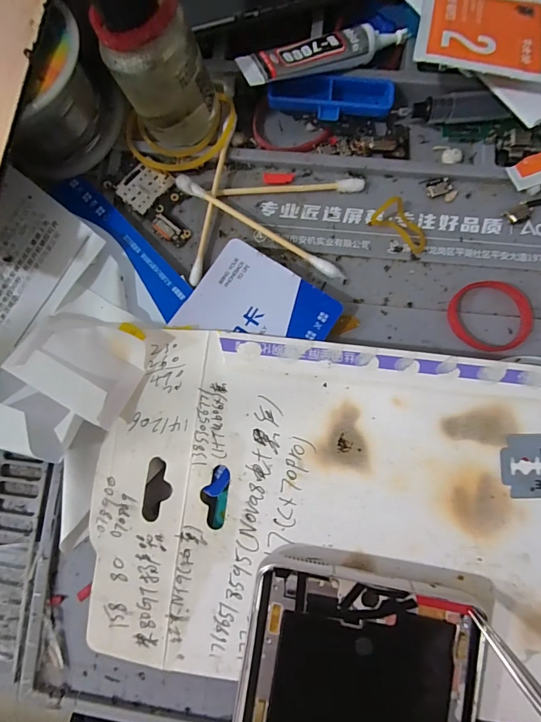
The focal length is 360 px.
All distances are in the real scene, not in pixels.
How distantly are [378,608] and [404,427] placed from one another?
5.9 centimetres

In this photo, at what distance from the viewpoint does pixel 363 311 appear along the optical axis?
14.4 cm

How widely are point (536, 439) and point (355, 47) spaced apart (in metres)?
0.163

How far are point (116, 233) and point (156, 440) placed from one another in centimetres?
8.6

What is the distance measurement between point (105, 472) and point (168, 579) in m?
0.043

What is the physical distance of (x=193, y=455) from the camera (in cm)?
13.0

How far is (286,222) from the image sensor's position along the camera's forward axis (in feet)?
0.493

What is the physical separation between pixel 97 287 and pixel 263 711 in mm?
159

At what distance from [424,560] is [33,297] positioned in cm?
17.9

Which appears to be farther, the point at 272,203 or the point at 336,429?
the point at 272,203

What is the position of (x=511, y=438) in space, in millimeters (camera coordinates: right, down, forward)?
(86, 28, 128)

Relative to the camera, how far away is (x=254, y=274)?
0.141 meters

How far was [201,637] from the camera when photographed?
122 mm

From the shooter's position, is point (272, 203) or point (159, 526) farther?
point (272, 203)

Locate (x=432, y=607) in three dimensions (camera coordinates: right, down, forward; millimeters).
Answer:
(52, 79, 114)

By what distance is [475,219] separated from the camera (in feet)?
0.483

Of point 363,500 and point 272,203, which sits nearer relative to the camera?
point 363,500

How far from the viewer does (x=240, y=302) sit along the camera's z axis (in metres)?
0.140

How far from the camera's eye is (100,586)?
125mm

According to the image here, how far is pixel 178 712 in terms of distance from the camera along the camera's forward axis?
127 millimetres

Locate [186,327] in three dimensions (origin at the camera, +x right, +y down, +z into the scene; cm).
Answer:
(-3.2, -1.3, 13.7)
